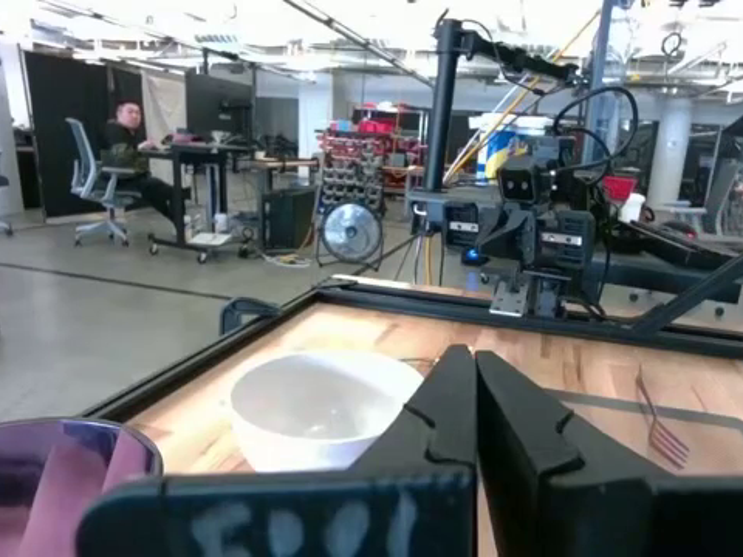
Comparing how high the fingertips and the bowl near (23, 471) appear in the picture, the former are higher.
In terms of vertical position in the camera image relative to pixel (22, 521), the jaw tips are further up.
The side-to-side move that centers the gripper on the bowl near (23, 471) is 6 inches left.
